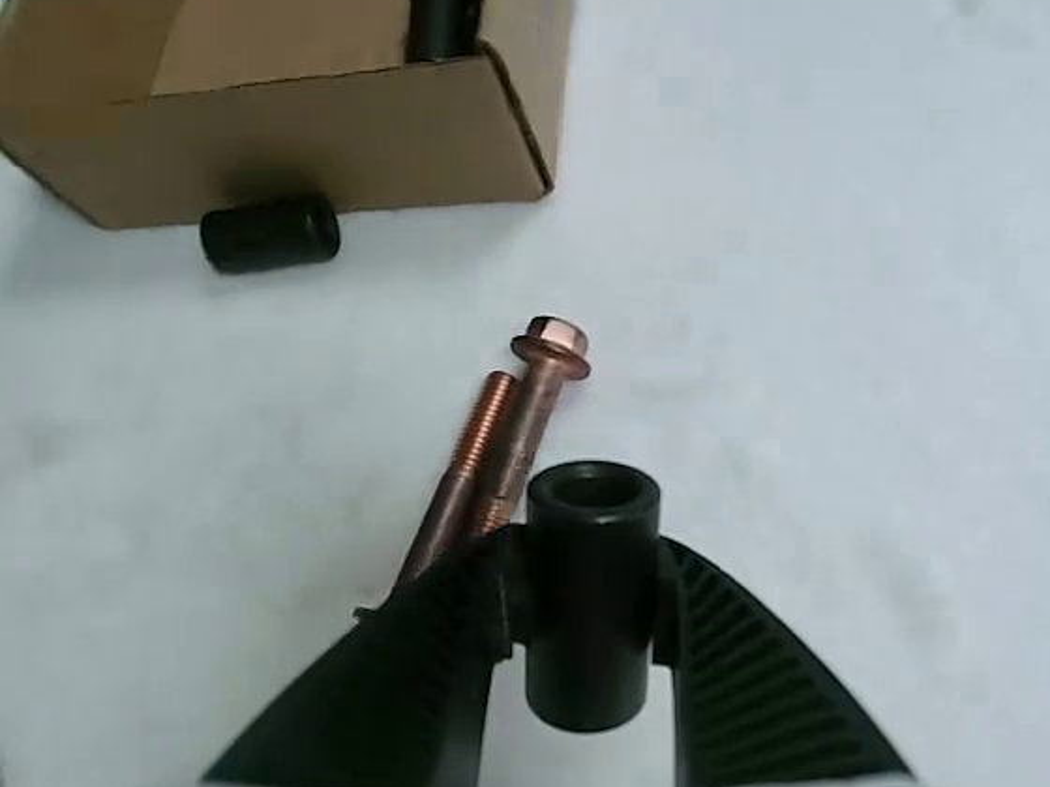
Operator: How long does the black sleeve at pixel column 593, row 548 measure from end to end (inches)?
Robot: I'd say 1.7 in.
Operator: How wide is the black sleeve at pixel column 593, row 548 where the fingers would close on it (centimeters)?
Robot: 1.9 cm wide.
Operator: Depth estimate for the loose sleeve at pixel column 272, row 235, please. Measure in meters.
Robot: Roughly 0.238 m.
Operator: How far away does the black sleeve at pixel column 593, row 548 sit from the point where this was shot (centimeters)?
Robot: The depth is 12.3 cm.
